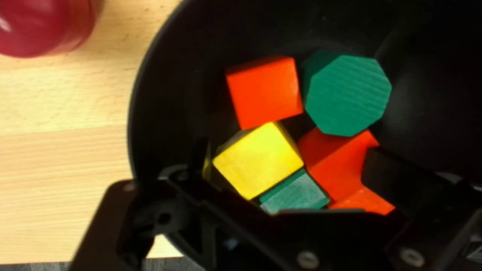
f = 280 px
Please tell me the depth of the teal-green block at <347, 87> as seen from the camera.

Roughly 5 inches

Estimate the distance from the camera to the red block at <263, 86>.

Roughly 5 inches

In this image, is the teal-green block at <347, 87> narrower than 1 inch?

No

